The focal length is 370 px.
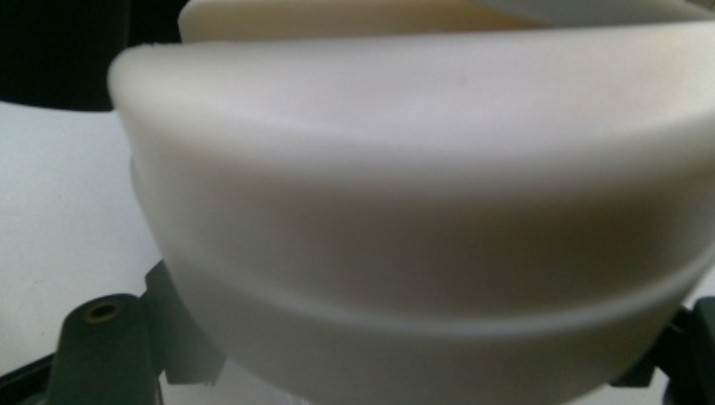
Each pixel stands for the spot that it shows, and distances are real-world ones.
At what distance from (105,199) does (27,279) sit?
0.181 feet

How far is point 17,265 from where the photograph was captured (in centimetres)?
16.3

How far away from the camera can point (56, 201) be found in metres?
0.199

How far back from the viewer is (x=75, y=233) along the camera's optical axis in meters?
0.180

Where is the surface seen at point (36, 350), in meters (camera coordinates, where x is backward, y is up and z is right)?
(-0.133, -0.054, -0.117)

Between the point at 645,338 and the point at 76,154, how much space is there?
296 mm

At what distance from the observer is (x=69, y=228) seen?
183 millimetres

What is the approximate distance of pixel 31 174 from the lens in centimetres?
21.9

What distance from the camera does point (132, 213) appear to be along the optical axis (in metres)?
0.192

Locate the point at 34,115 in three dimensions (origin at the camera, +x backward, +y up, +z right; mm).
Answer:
(-280, 67, -248)

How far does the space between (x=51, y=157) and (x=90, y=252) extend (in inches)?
4.26

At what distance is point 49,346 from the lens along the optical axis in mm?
134

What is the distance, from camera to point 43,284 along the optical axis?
156mm

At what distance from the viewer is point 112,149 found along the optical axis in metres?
0.243

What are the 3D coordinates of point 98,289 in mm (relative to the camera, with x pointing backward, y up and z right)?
(-154, -37, -109)
